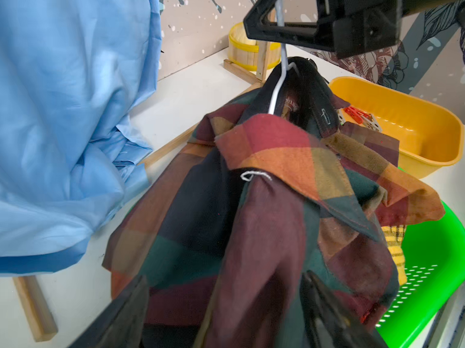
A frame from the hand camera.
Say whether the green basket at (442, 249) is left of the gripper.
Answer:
No
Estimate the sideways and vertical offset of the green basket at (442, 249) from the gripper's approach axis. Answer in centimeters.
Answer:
right 26.5 and down 10.6
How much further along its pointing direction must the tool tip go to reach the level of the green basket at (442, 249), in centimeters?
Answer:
11.3
